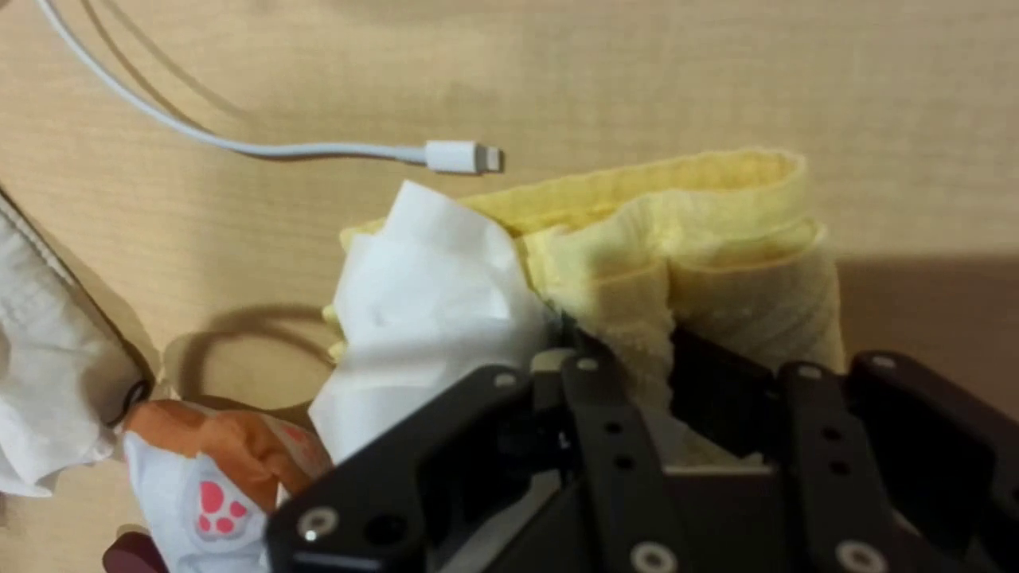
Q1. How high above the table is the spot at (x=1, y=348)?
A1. About 3.4 cm.

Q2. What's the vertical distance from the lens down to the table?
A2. About 16.1 cm.

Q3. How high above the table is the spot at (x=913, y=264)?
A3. About 0.0 cm.

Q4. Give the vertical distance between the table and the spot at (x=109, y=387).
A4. About 1.9 cm.

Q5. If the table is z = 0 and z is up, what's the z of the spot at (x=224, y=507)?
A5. About 5.5 cm.

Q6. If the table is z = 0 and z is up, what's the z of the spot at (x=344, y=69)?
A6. About 0.0 cm.

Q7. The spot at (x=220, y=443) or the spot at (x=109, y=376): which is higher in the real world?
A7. The spot at (x=220, y=443).

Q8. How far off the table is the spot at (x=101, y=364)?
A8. About 1.7 cm.

